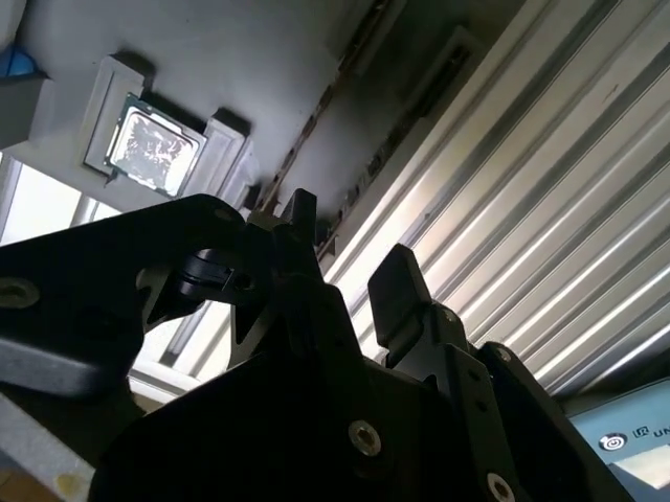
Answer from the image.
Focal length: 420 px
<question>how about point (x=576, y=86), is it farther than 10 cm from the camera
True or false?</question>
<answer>true</answer>
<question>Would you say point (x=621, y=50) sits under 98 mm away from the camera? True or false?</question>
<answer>false</answer>
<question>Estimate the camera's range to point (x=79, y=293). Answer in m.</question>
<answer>Depth: 0.068 m.</answer>
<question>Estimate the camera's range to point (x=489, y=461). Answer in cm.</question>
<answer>Point (x=489, y=461) sits about 6.7 cm away.</answer>
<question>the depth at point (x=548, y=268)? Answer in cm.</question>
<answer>Close to 24.2 cm.</answer>
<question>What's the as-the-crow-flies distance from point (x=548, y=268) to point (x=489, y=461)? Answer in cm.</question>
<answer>My estimate is 20.3 cm.</answer>
